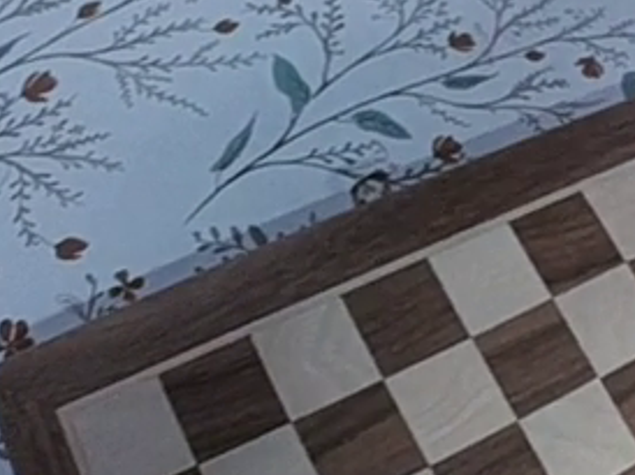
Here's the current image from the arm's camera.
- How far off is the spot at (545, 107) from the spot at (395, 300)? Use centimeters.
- about 11.5 cm
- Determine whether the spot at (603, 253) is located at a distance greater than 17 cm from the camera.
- yes
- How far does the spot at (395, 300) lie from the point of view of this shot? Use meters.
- about 0.244 m
